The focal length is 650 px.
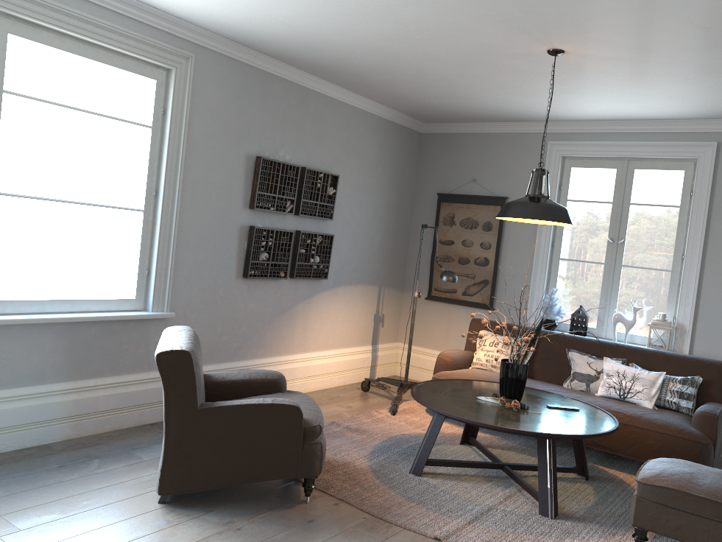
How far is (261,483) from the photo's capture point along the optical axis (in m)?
3.69

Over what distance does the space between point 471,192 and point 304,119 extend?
2066mm

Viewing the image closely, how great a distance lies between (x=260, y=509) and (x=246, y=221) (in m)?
2.41

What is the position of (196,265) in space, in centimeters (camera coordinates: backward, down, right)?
(-475, -4, -120)

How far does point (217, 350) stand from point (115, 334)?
0.93 meters

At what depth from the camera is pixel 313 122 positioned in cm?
561

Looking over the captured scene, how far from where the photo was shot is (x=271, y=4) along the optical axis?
12.5 feet

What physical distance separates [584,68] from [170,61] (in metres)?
2.77

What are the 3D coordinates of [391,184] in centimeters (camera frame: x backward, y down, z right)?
(-672, -89, 32)

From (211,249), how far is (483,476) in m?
2.49

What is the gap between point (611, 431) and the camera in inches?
149

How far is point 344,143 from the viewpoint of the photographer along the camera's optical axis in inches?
236

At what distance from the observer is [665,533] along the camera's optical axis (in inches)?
126

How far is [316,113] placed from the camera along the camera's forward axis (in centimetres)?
563

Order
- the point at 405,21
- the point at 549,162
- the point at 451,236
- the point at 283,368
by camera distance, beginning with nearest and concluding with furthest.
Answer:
the point at 405,21, the point at 283,368, the point at 549,162, the point at 451,236

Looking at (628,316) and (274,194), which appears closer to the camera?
(274,194)

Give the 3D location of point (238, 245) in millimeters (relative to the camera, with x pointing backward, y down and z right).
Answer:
(-5063, -197, -954)

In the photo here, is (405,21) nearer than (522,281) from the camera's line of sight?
Yes

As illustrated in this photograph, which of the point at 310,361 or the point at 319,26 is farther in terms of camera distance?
the point at 310,361

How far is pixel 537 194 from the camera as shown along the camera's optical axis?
4080 millimetres

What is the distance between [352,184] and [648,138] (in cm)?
267

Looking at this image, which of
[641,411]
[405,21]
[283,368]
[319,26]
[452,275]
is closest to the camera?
[405,21]

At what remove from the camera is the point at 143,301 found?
14.6 ft
